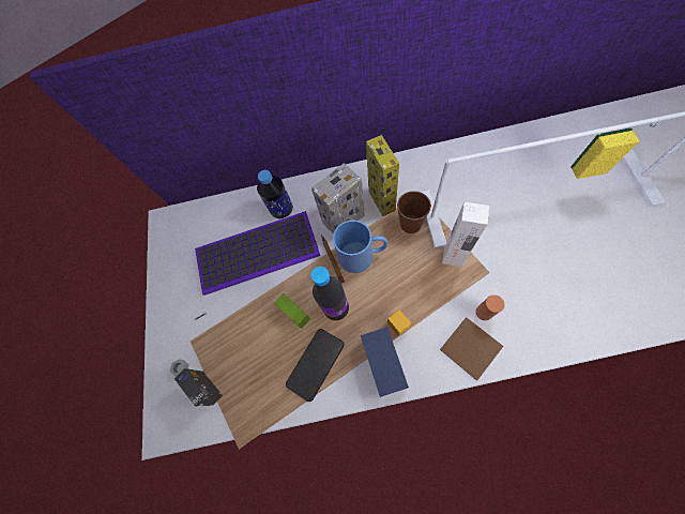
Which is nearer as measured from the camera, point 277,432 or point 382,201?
point 382,201

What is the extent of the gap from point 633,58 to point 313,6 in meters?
0.897

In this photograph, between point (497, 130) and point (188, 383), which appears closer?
point (188, 383)

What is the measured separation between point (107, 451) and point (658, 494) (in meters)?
2.358

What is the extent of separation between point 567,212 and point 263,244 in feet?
2.446

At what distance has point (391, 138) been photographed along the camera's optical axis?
3.386ft

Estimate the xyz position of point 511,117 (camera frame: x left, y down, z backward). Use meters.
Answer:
(-0.519, -0.430, -1.054)

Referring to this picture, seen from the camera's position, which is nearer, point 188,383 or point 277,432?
point 188,383

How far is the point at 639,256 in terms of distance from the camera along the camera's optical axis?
0.768 metres

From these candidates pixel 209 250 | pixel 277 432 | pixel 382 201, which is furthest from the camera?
pixel 277 432

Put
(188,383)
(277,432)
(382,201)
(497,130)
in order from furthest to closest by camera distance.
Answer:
1. (277,432)
2. (497,130)
3. (382,201)
4. (188,383)

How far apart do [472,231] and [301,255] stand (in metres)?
0.399

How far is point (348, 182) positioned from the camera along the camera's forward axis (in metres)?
0.730

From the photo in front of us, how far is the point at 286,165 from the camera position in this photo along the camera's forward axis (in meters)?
1.046

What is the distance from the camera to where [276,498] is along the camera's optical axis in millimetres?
1467

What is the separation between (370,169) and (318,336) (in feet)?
1.301

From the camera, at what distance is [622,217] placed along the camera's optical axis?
0.807 metres

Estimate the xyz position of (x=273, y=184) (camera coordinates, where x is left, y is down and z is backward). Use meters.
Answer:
(0.161, -0.168, -0.797)

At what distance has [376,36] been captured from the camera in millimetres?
733

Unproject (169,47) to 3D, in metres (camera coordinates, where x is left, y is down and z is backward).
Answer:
(0.337, -0.408, -0.668)

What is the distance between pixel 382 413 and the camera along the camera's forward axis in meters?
1.549

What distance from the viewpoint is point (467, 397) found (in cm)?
153.9

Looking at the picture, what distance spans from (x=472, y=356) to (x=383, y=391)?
20.9cm
